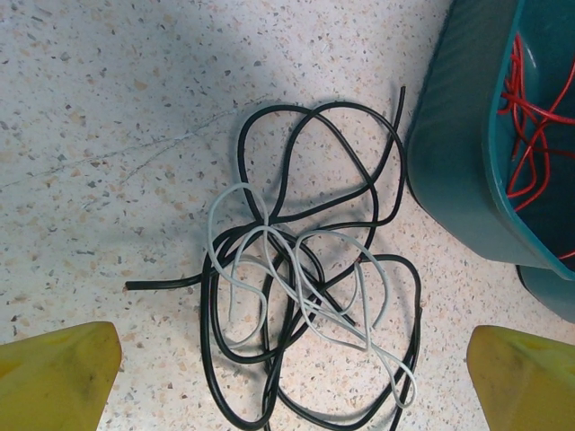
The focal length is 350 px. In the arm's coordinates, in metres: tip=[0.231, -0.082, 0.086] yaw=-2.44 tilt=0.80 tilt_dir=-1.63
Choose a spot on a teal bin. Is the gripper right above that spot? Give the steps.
Teal bin: pixel (460, 143)
Where the gripper would land: (201, 306)
Offset right in the picture ≈ 0.131 m
Offset up in the picture ≈ 0.082 m
Picture right, in the arm's axes = (cos(yaw), sin(yaw)) = (cos(-2.44), sin(-2.44)) = (-0.764, -0.645)
Picture up, in the arm's axes = (-sin(yaw), cos(yaw)) = (0.645, -0.764)
Move = offset right × picture right + offset up × picture up = 0.131 × (-0.764, -0.645) + 0.082 × (0.645, -0.764) = (-0.047, -0.147) m
Goal = tip + move = (0.231, -0.082) + (-0.047, -0.147) = (0.184, -0.229) m
Length of the move = √((-0.047)² + (-0.147)²) = 0.154 m
Lined up (within 0.02 m)? 0.154 ≥ 0.02, so no
